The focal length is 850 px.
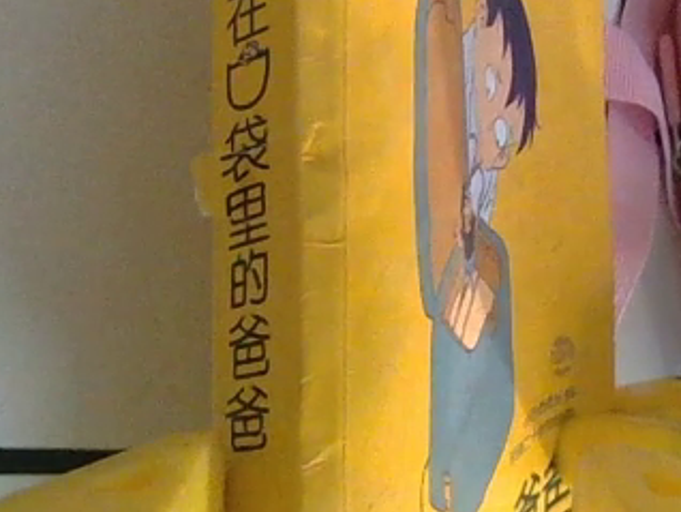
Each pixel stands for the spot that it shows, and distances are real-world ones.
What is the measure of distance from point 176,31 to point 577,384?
0.118 meters

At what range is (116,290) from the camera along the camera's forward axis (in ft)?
0.470

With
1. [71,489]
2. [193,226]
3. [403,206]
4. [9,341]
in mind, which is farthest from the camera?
[193,226]

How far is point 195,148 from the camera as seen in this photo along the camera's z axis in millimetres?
152

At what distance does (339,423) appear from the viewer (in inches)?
3.92

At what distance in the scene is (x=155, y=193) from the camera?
0.482 feet

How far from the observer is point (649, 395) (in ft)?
0.686

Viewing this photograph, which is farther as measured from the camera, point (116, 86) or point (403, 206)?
point (116, 86)

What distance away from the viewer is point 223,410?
98 mm

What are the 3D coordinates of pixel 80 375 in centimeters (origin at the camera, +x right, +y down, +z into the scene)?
(-4.1, 1.9, 14.0)

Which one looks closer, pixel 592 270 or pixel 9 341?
pixel 9 341

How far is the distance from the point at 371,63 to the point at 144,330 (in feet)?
0.225

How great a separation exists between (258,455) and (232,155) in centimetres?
3.3

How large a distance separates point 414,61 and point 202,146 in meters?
0.054

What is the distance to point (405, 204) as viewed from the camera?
113 mm

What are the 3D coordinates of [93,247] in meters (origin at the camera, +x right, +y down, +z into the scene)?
(-0.040, -0.002, 0.140)

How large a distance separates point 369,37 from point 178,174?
60 mm

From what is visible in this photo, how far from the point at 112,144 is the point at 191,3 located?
0.099 ft

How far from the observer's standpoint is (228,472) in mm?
96

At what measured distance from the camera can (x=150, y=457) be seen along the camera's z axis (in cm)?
8.9

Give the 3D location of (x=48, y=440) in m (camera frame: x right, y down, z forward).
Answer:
(-0.045, 0.028, 0.137)

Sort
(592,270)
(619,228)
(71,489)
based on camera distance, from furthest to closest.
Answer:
(619,228) > (592,270) > (71,489)

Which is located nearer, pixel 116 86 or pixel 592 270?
pixel 116 86
